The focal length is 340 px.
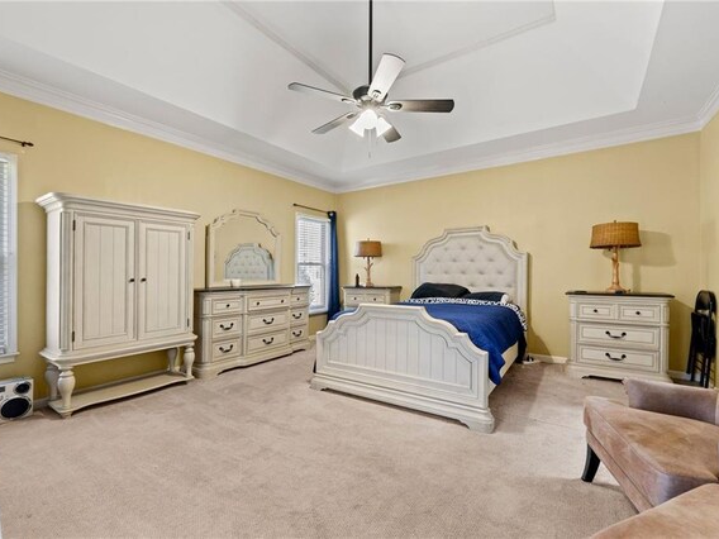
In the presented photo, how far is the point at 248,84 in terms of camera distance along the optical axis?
3.46 meters

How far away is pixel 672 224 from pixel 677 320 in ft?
3.29

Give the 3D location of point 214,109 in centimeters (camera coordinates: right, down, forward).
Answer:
(-145, -161, 349)

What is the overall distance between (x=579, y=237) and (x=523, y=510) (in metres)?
3.37

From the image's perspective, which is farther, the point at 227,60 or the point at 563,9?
the point at 227,60

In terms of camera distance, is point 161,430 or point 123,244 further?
point 123,244

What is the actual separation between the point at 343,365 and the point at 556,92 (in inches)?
135

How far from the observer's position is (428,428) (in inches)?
96.4

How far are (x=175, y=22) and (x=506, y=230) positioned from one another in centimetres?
406

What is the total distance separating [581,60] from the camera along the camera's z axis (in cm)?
310

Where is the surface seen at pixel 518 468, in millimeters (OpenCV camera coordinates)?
(905, 1133, 1938)

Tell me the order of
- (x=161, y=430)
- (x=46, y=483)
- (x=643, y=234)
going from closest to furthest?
(x=46, y=483), (x=161, y=430), (x=643, y=234)

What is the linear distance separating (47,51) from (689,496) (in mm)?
4233

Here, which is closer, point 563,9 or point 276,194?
point 563,9

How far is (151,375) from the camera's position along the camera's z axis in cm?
357

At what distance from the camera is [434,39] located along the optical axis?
124 inches

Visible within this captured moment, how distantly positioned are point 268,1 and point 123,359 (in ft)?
11.3

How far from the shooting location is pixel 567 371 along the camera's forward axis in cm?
364

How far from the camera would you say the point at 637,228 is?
3.42 m

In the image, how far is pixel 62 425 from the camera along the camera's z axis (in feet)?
8.33

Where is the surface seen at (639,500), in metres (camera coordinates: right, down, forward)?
(1.09, 0.90, 1.32)

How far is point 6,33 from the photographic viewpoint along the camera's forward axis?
93.0 inches

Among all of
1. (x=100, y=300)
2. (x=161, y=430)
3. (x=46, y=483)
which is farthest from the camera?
(x=100, y=300)
